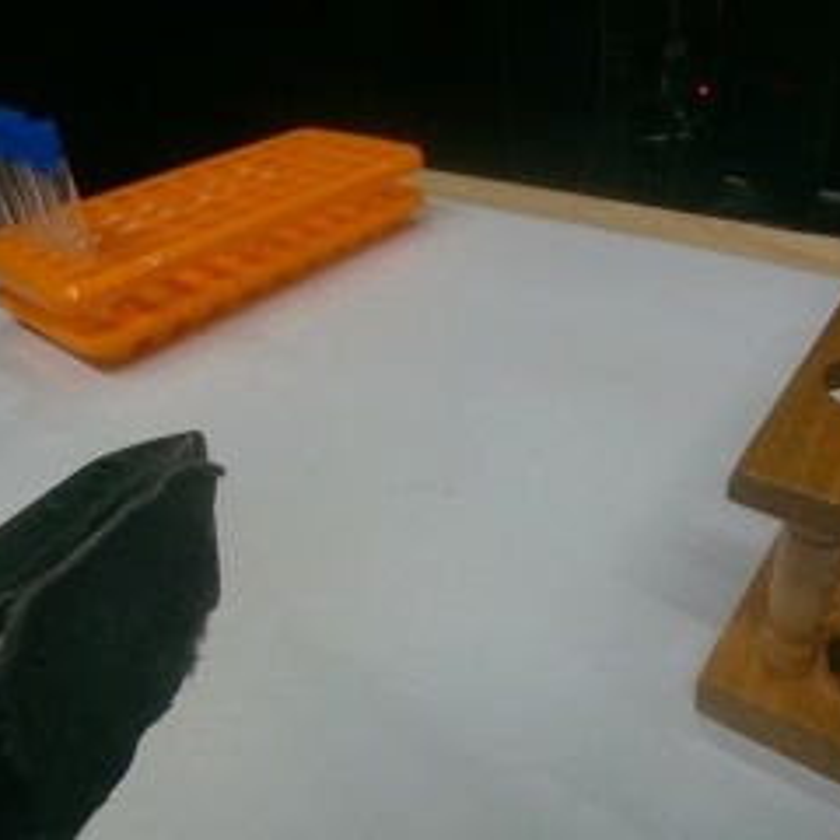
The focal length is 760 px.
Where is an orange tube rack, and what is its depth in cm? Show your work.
Pixel: (211, 232)
Endpoints: (11, 313), (395, 181)
Size in the image = √((395 - 11)² + (313 - 181)²) = 406 px
Physical size ≈ 22.5 cm
Depth = focal length × physical size / size in the image = 760 × 22.5 / 406 = 42.1 cm
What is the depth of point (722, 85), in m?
1.951
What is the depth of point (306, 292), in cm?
43.7
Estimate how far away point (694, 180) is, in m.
2.010
